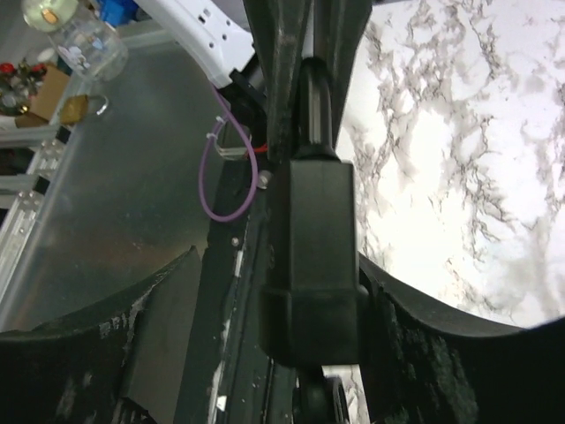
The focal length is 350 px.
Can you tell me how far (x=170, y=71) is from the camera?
695 mm

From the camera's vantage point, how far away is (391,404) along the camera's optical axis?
8.5 cm

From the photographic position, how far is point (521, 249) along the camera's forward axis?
1.257 feet

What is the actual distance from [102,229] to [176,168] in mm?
163

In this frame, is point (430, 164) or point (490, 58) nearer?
point (430, 164)

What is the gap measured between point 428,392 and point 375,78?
0.542m

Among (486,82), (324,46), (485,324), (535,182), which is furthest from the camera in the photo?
(486,82)

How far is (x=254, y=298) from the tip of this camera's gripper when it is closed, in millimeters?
324

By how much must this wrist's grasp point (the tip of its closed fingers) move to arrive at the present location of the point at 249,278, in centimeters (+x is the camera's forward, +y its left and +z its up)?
(32.1, 4.2, -6.8)

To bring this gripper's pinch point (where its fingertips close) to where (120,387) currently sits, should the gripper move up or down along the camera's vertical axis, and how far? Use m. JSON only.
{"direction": "down", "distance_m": 0.020}

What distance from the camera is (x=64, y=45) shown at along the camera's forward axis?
0.667m

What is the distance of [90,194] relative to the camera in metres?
0.631

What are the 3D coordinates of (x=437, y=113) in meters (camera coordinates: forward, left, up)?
(0.479, -0.212, 0.140)

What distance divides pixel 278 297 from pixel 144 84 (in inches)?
29.29

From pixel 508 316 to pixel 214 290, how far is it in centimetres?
35.3

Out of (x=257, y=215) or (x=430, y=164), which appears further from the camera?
(x=257, y=215)

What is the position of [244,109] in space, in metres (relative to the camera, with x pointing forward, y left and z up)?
(0.441, 0.052, 0.133)

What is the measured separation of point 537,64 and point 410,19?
0.203 metres

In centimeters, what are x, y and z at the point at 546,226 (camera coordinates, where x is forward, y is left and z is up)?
(38.4, -29.4, -1.4)

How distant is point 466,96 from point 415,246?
9.01 inches

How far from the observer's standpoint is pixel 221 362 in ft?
1.431

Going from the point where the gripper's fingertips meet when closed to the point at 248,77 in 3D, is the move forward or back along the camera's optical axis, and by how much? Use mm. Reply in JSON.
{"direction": "forward", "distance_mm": 265}

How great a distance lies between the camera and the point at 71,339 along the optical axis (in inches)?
2.43

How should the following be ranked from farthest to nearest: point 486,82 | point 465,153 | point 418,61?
point 418,61 > point 486,82 > point 465,153

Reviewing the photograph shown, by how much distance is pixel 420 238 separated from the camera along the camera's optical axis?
42.2 centimetres

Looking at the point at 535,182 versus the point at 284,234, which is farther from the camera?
the point at 535,182

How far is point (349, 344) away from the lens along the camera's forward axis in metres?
0.077
